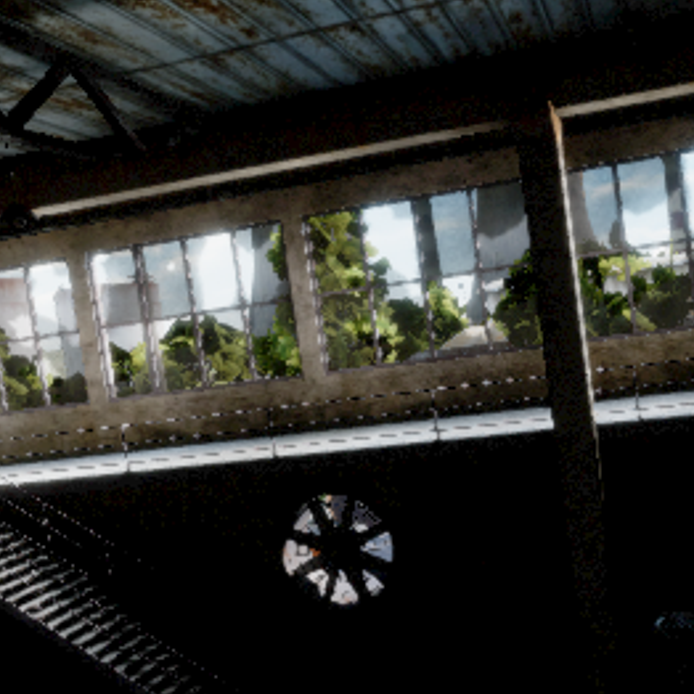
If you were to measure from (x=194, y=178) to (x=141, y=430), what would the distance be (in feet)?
18.6

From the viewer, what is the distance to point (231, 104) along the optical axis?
14160 millimetres

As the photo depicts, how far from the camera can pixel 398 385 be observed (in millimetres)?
13639

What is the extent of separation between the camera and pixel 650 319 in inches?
1019

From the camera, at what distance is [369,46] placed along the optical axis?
12.1 m

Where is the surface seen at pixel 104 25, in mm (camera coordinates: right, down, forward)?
(-2786, -3830, 10696)

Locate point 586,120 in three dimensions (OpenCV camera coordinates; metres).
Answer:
(3.60, -3.36, 12.28)

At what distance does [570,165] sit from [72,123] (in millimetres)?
7955

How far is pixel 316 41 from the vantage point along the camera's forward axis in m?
11.7

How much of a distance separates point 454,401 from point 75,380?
5304 centimetres

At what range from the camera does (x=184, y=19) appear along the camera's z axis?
422 inches

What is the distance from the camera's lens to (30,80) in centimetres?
1234

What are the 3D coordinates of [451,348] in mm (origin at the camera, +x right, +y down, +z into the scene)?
(4539, 29, 34973)

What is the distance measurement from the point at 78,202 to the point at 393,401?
5.42 metres

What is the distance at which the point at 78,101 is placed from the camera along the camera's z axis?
13.4 m

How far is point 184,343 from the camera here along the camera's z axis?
78367 millimetres
